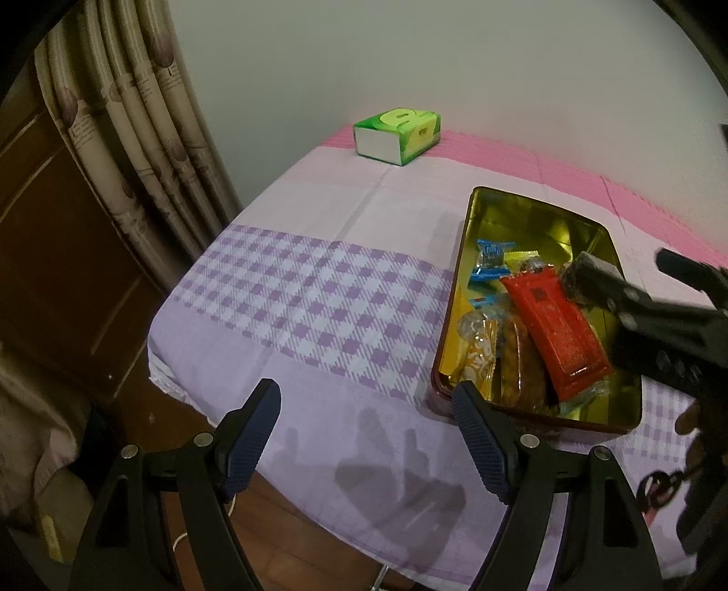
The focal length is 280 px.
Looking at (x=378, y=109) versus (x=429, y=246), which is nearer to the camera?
(x=429, y=246)

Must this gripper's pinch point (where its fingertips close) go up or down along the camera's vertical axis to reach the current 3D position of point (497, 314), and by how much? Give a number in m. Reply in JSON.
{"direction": "up", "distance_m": 0.029}

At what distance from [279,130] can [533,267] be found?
713 mm

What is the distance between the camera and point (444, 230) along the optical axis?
300mm

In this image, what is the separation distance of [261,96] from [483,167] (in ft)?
1.930

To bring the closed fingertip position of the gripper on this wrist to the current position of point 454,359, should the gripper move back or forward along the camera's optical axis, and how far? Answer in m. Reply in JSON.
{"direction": "forward", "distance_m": 0.042}

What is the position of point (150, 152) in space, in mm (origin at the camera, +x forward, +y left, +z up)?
(540, 621, 451)

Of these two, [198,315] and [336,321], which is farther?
[198,315]

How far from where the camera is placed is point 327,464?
182 mm

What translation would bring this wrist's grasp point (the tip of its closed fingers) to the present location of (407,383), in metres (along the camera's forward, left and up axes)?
(0.079, -0.034, -0.024)

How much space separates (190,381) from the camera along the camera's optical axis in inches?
9.01

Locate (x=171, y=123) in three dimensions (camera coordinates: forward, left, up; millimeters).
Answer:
(565, 591, 564)

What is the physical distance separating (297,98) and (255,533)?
1173 millimetres

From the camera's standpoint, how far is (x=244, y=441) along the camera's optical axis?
7.4cm

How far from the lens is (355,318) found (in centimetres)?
24.6

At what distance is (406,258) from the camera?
27.8cm

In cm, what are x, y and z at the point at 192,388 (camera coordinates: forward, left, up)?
(22.5, 16.5, -7.9)

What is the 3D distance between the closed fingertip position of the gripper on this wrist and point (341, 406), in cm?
8.7

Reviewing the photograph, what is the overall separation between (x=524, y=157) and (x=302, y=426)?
21.44 inches

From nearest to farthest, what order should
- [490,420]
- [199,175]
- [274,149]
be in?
1. [490,420]
2. [274,149]
3. [199,175]

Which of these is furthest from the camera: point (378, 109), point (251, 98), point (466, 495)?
point (251, 98)

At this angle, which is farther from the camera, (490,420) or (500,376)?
(500,376)

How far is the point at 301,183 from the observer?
392mm

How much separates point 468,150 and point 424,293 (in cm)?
34.5

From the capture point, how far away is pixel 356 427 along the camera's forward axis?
0.195 metres

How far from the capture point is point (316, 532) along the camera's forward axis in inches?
22.47

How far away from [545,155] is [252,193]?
2.936 ft
